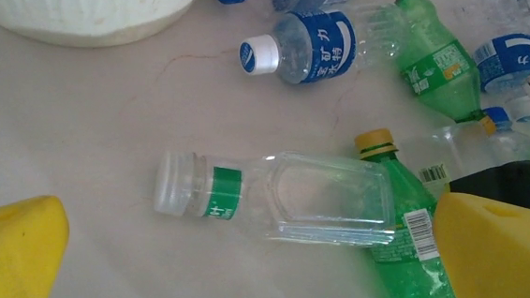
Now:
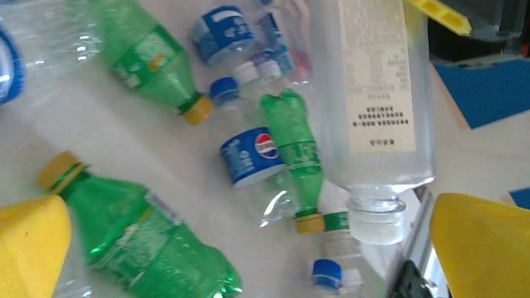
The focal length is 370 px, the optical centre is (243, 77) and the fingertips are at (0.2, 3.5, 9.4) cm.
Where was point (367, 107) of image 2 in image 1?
out of view
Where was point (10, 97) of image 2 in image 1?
[338, 73]
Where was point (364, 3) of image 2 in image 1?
out of view
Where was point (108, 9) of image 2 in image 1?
[415, 19]
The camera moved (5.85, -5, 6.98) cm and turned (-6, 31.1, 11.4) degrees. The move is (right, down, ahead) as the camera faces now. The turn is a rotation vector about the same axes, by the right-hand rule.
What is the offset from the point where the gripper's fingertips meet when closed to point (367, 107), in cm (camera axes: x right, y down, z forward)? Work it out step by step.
Same point in image 1: out of view, so can't triangulate
Depth ≈ 18.7 cm
Right of the camera = (x − centre x) × depth / focal length = (367 − 243) × 18.7 / 370 = 6.3 cm
Down from the camera = (y − centre y) × depth / focal length = (107 − 77) × 18.7 / 370 = 1.5 cm
Offset = (right, down, depth) − fingertips = (6.3, 1.5, 18.7) − (0.2, 3.5, 9.4) = (6.1, -2.0, 9.3) cm
Between the fingers? no
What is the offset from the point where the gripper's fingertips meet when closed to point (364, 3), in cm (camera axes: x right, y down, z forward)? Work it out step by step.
Same point in image 1: out of view, so can't triangulate
Depth ≈ 18.9 cm
Right of the camera = (x − centre x) × depth / focal length = (364 − 243) × 18.9 / 370 = 6.2 cm
Down from the camera = (y − centre y) × depth / focal length = (3 − 77) × 18.9 / 370 = -3.8 cm
Offset = (right, down, depth) − fingertips = (6.2, -3.8, 18.9) − (0.2, 3.5, 9.4) = (6.0, -7.3, 9.5) cm
Between the fingers? no
